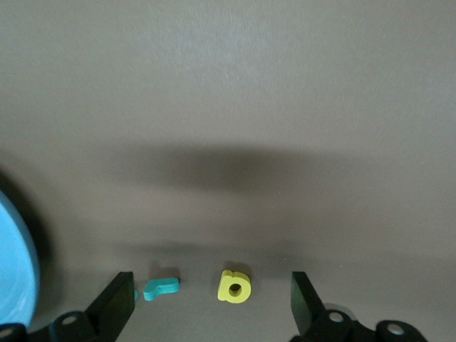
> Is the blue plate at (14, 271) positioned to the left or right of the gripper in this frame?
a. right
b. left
b.
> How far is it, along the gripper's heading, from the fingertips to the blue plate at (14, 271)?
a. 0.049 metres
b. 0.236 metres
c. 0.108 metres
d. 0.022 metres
a.
